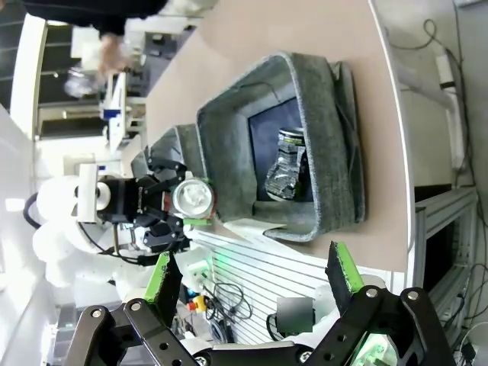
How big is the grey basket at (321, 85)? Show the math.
True span ≈ 22.2 cm
Opposite edges: (270, 57), (288, 239)
Span in the image = √((288 − 270)² + (239 − 57)²) = 183 px
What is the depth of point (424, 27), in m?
0.818
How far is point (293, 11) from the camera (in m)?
0.402
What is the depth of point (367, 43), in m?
0.301
